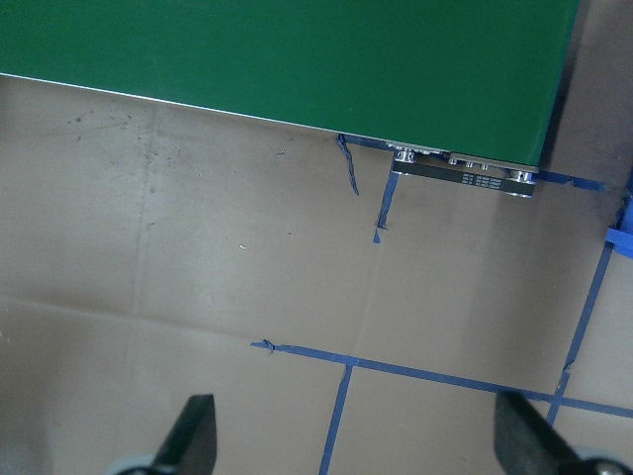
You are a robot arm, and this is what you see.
Question: how far away is the point at [376, 408] from the camera in this shot
Measure in meters. A rough figure will do.
Answer: That's 0.52 metres.

Question: What depth would a depth sensor at the camera report for the point at [617, 199]? Measure in meters. A rough figure will do.
Answer: Approximately 0.47 metres.

Question: What's the range from the camera to the point at [9, 397]? Measure in meters. A rough figure will do.
Answer: Approximately 0.54 metres.

Question: Checking: how far is the point at [245, 120] from the point at [546, 361]? Measure in meters. A rough figure will do.
Answer: 0.42 metres or so.

Question: distance camera the point at [120, 434]
Measure in meters. A rough figure will do.
Answer: It's about 0.54 metres away.

